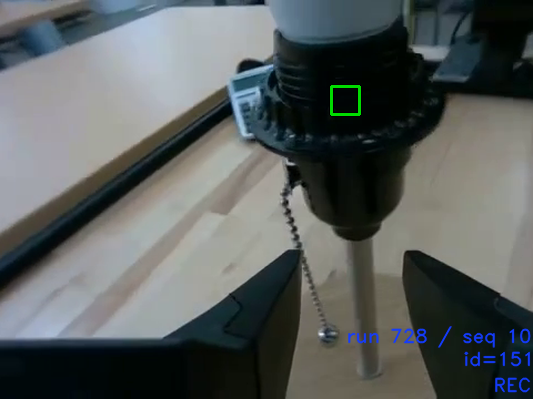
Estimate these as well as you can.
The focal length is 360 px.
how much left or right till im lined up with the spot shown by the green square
0.004 m to the left
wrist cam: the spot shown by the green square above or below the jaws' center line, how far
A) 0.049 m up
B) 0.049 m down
A
